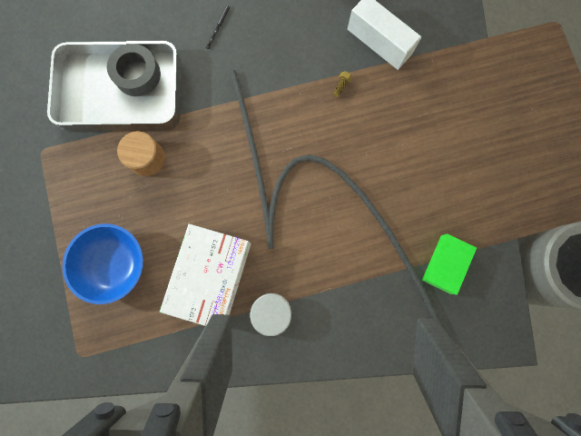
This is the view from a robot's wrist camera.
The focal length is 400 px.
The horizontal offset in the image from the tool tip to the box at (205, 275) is 10.1cm left.
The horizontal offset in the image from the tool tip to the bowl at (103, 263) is 21.4cm left.
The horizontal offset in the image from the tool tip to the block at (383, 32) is 7.8cm right.
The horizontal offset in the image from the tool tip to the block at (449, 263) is 14.3cm right.
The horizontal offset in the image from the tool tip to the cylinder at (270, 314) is 3.7cm left.
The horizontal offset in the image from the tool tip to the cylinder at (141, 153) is 17.0cm left.
